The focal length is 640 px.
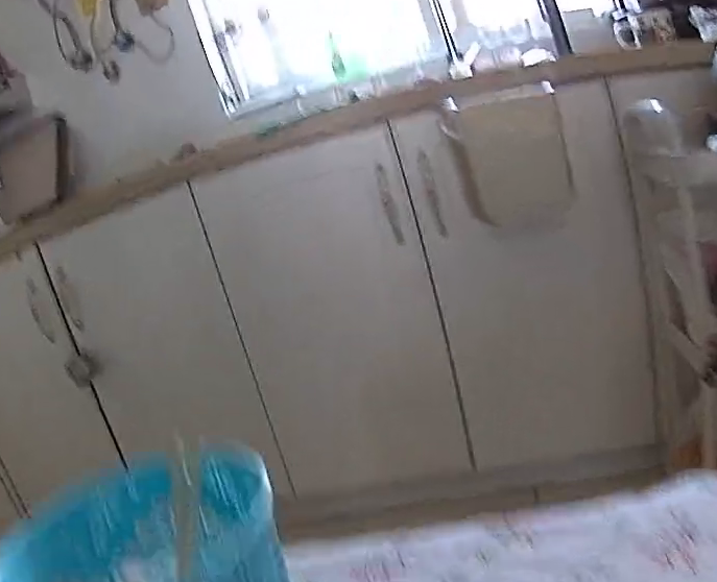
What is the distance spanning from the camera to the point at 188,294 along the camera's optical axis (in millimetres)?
1198

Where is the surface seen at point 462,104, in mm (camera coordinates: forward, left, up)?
(904, -152, 276)

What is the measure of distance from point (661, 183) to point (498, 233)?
0.30 metres

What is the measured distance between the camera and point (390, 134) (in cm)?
106.5

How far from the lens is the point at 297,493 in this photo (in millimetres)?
1284

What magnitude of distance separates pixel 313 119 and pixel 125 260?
454mm

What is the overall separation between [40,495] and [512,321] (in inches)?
46.57

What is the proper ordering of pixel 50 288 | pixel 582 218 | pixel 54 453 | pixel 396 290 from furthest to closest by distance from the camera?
pixel 54 453 → pixel 50 288 → pixel 396 290 → pixel 582 218

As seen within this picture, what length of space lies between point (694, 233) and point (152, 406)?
3.471ft

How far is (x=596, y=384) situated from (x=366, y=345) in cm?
42.8

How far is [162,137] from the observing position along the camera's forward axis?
1.68 metres

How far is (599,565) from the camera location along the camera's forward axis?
1.187ft

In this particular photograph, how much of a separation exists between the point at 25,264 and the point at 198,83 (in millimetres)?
700

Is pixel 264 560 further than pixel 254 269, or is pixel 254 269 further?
pixel 254 269

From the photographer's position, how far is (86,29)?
5.286ft

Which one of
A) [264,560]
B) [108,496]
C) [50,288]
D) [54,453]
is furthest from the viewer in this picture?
[54,453]

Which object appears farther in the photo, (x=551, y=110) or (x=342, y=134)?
(x=342, y=134)

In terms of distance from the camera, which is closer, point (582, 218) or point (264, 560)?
point (264, 560)

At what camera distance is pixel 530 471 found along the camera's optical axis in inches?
46.50

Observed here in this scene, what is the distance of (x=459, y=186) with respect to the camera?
3.504 feet

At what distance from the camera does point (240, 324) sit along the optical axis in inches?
47.16

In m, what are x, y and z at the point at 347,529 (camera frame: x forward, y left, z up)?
(1.228, 0.020, -0.477)

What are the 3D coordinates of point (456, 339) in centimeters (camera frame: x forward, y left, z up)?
(113.6, -17.4, -8.3)
